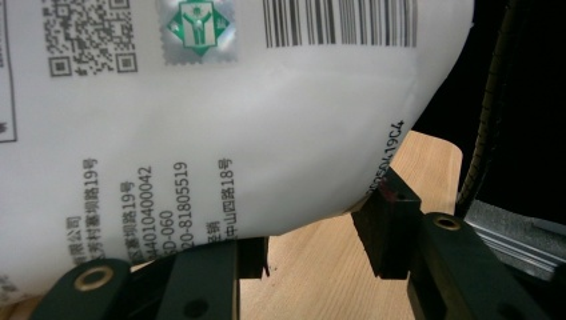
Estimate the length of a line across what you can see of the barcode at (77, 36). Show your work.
Real size ≈ 1.5 cm
Endpoints: (46, 39), (132, 33)
Apparent size = √((132 − 46)² + (39 − 33)²) = 86 px
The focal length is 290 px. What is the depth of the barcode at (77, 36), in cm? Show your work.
Distance = focal length × real size ÷ apparent size = 290 × 1.5 ÷ 86 = 5.1 cm
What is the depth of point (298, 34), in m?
0.058
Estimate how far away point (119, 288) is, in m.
0.054
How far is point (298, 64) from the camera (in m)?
0.059
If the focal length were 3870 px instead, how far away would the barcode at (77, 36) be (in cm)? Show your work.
Distance = focal length × real size ÷ apparent size = 3870 × 1.5 ÷ 86 = 67.5 cm
